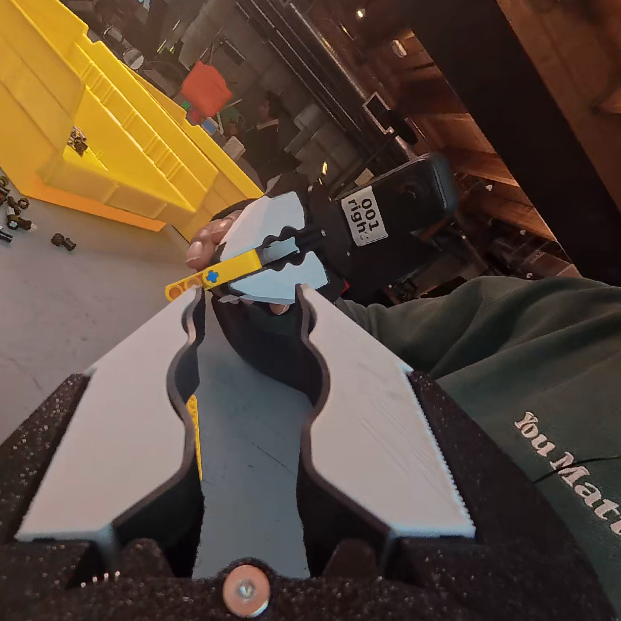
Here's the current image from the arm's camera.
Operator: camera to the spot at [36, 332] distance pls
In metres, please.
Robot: 0.211
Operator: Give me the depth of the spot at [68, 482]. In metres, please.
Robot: 0.063
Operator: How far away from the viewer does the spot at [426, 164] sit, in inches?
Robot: 11.0
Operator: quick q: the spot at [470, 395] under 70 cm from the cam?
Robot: Yes.
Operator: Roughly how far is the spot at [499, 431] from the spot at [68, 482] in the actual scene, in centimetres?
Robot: 31.9
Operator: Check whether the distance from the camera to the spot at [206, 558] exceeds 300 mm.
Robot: No.
